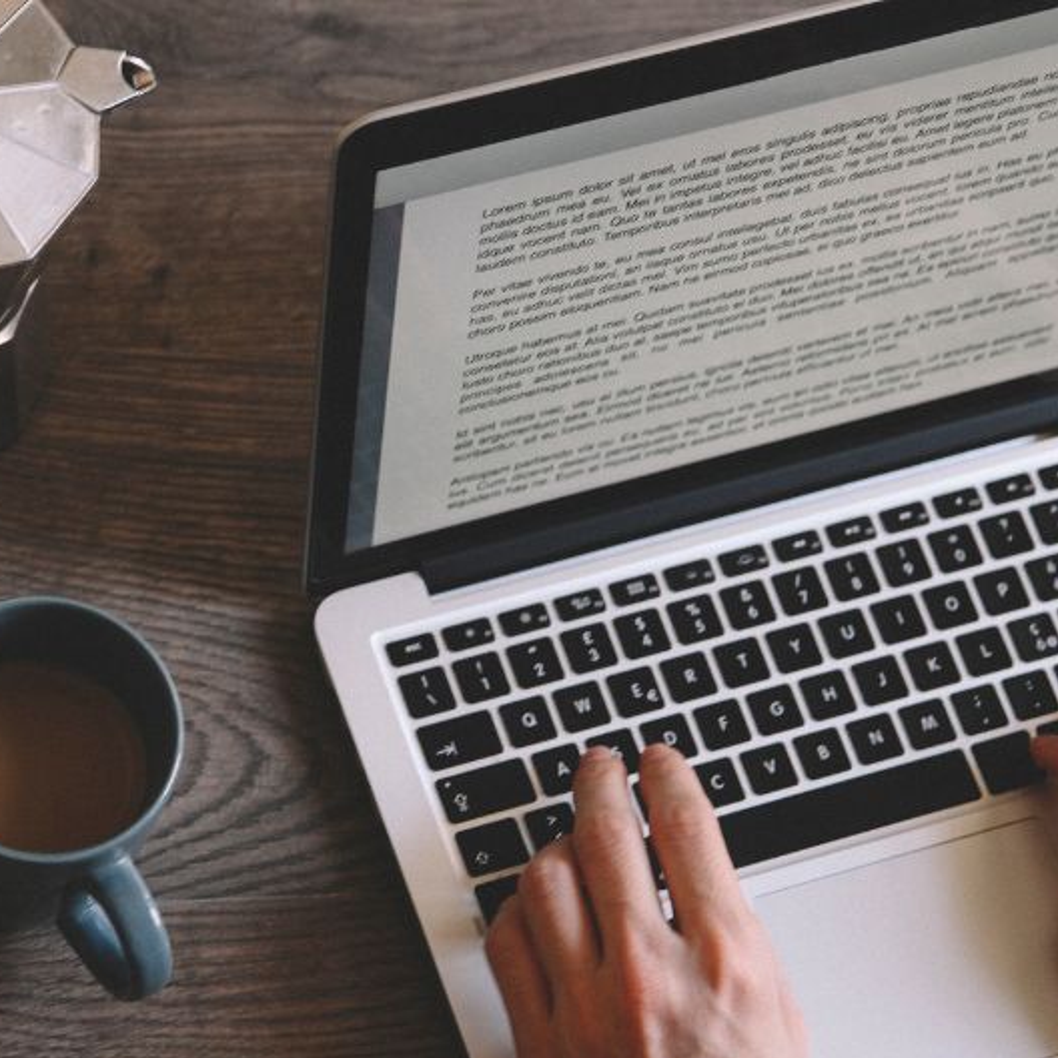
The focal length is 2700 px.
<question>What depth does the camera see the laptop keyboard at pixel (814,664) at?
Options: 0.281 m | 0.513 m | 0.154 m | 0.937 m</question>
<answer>0.937 m</answer>
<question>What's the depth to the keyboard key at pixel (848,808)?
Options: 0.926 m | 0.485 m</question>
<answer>0.926 m</answer>
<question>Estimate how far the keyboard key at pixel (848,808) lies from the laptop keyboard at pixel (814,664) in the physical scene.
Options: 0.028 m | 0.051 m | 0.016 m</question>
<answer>0.051 m</answer>
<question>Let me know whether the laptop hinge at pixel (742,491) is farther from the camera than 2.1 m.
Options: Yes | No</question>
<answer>No</answer>
